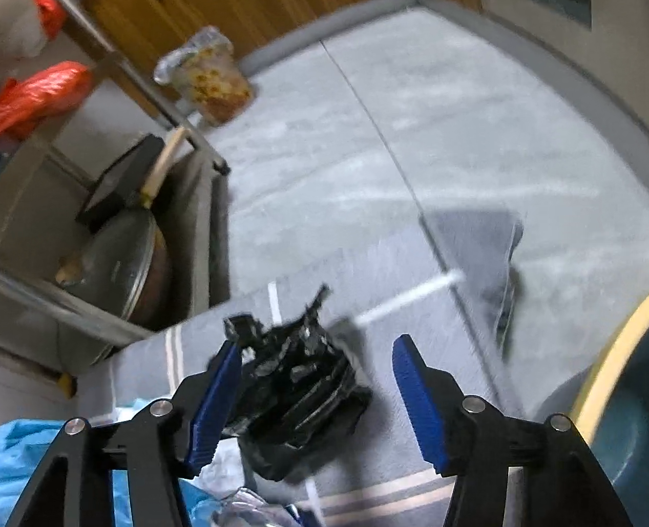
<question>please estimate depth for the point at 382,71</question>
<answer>Estimated at 76.5 centimeters.</answer>
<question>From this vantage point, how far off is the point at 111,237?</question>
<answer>The depth is 47.8 centimeters.</answer>
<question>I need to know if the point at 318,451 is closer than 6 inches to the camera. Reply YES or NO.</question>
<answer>NO</answer>
